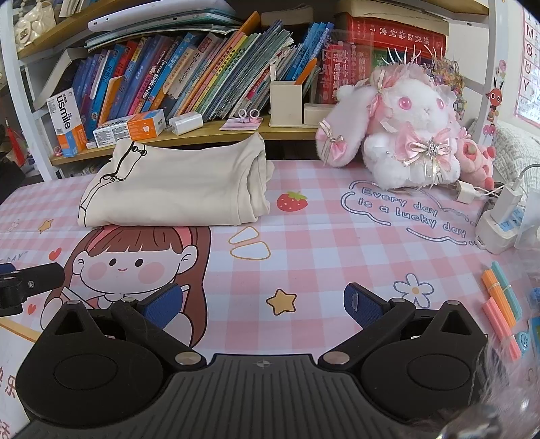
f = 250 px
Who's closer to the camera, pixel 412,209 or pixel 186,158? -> Pixel 412,209.
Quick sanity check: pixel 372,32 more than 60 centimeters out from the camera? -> Nope.
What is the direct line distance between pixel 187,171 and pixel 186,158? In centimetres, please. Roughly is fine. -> 4 centimeters.
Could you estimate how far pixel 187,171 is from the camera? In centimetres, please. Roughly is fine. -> 31 centimeters.
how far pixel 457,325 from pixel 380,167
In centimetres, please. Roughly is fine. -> 27 centimeters.
